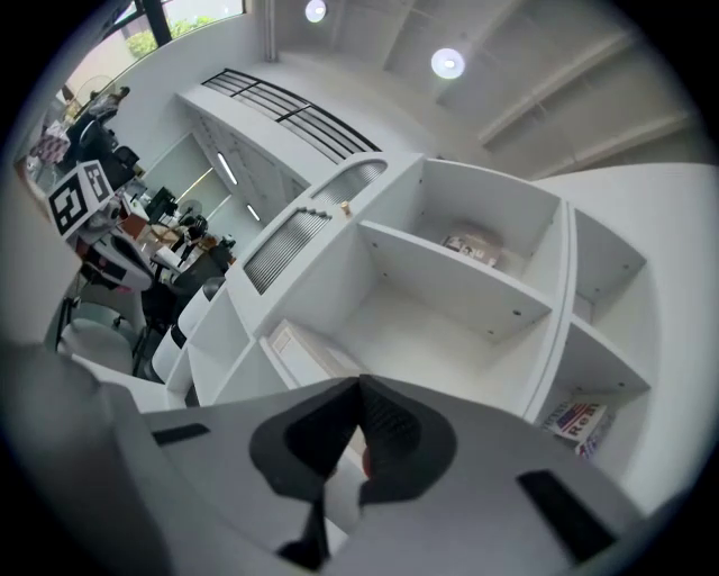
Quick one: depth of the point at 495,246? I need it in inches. 16 inches
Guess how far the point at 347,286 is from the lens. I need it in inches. 17 inches
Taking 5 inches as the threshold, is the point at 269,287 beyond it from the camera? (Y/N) Y
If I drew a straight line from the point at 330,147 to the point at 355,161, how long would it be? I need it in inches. 88 inches
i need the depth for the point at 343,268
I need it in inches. 15 inches
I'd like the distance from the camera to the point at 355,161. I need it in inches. 20 inches
